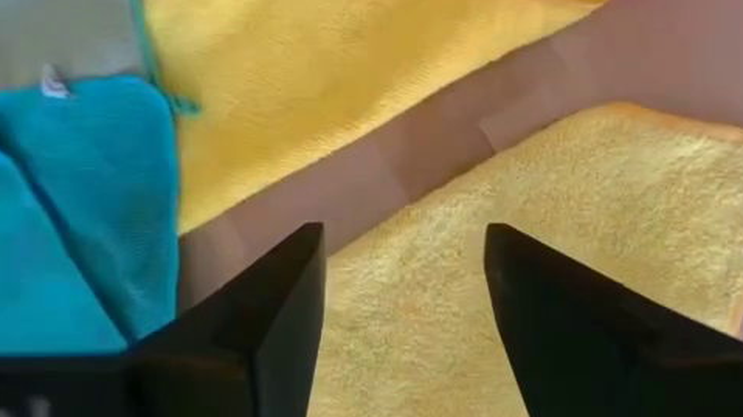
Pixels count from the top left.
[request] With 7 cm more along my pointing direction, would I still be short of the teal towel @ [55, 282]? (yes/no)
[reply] Yes.
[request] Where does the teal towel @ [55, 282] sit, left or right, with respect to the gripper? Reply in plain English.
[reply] Measured against the claw, the teal towel @ [55, 282] lies left.
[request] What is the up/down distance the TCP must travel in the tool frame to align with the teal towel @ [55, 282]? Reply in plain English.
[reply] The gripper's vertical error to the teal towel @ [55, 282], expressed in its own frame, is 11.6 cm down.
